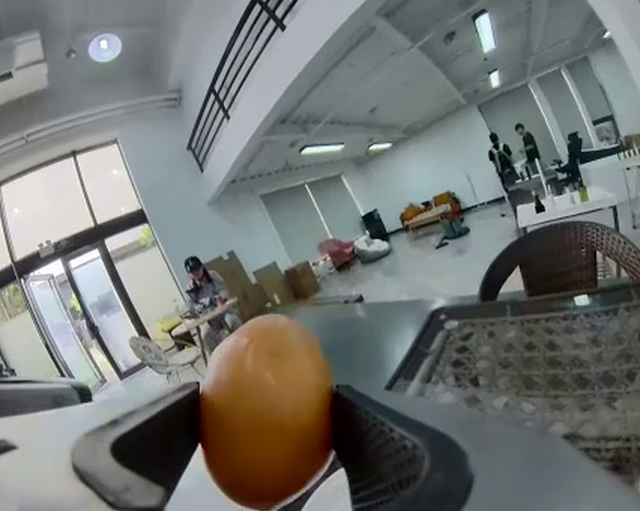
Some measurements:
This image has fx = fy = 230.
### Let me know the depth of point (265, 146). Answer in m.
3.220 metres

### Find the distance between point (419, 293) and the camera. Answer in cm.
272.1 centimetres

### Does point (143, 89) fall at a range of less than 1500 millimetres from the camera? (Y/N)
N

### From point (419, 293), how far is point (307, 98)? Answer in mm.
2749 millimetres

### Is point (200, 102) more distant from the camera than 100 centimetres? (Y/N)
Y

